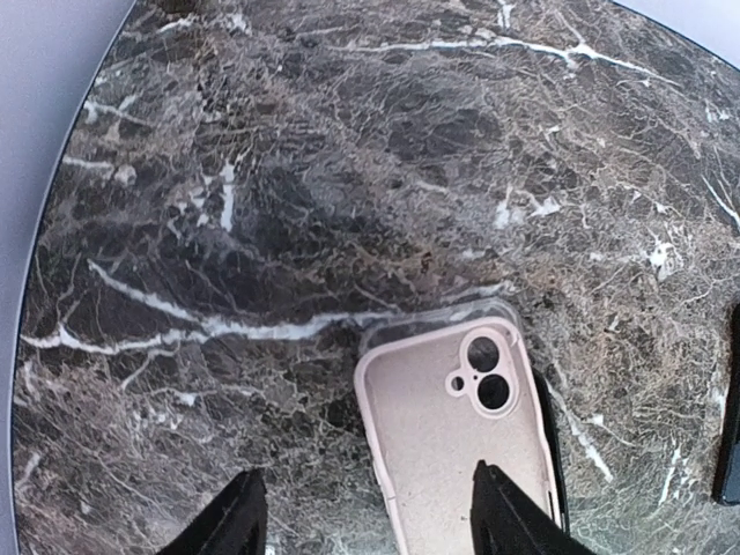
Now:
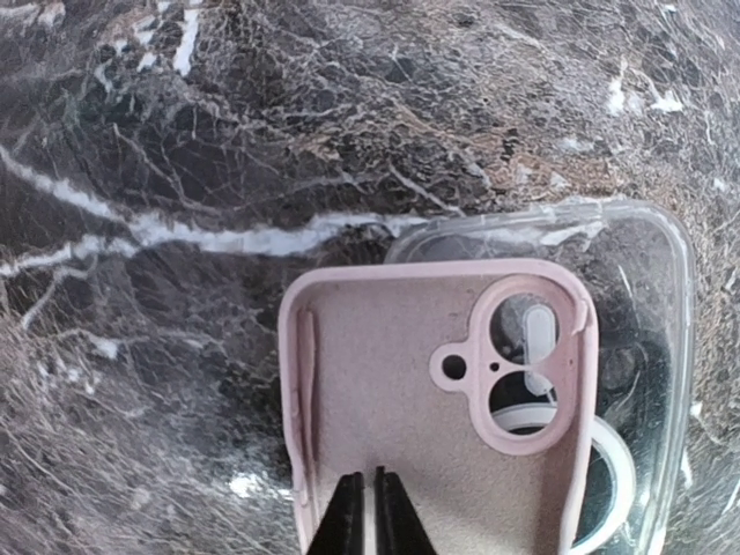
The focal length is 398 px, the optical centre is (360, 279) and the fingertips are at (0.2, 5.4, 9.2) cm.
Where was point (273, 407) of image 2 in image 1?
[294, 429]
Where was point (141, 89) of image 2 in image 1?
[201, 239]
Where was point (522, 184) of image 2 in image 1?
[435, 286]
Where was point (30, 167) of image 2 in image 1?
[125, 283]
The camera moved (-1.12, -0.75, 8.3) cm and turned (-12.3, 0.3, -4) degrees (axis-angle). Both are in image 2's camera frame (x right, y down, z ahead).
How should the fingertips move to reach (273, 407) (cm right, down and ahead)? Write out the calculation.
Same point in image 1: (294, 429)
Lens distortion: too large to triangulate
Depth ≈ 10.9 cm
Right of the camera ≈ -2.5 cm
Down from the camera ≈ 3.7 cm
Offset = (right, down, depth) − fingertips = (-2.5, 3.7, 10.9) − (0.2, 5.4, 9.2) = (-2.7, -1.7, 1.7) cm
Between the fingers? no
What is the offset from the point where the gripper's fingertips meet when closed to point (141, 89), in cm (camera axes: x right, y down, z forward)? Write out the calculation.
Same point in image 1: (201, 239)
Lens distortion: too large to triangulate
Depth ≈ 10.4 cm
Right of the camera ≈ -7.0 cm
Down from the camera ≈ -6.1 cm
Offset = (right, down, depth) − fingertips = (-7.0, -6.1, 10.4) − (0.2, 5.4, 9.2) = (-7.2, -11.5, 1.2) cm
Between the fingers? no
